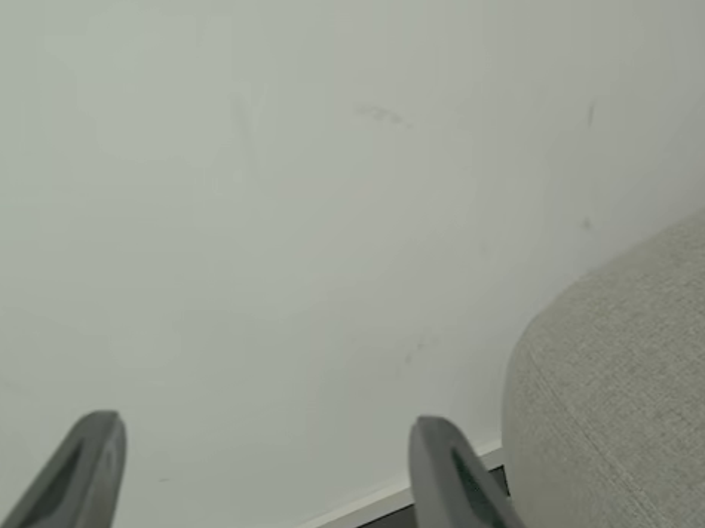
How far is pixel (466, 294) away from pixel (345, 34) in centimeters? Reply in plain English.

Looks like 24.7 centimetres.

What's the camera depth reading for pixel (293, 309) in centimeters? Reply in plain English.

Looks like 64.6 centimetres.

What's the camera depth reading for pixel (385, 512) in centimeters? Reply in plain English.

Approximately 73.6 centimetres.

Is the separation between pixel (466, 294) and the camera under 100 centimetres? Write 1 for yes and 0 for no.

1

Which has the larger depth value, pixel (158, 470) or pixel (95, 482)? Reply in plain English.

Probably pixel (158, 470).

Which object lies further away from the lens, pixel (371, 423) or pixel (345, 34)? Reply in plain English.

Pixel (371, 423) is deeper.

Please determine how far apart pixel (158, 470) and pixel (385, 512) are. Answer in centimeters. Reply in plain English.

That's roughly 23.5 centimetres.

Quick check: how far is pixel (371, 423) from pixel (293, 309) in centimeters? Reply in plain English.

I'd say 14.7 centimetres.

